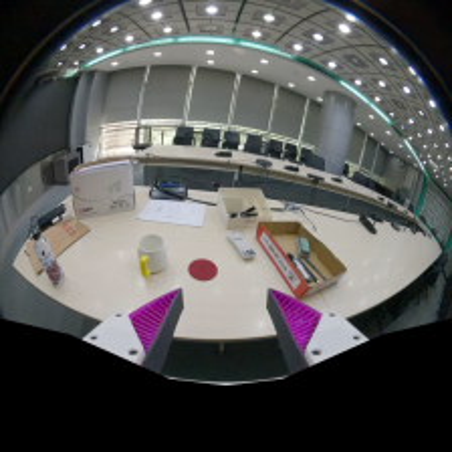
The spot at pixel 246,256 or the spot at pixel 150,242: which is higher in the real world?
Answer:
The one that's higher is the spot at pixel 150,242.
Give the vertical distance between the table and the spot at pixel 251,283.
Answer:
Relative to the table, the height of the spot at pixel 251,283 is 0.0 centimeters.
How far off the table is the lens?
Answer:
The camera is 40.8 centimeters above the table.
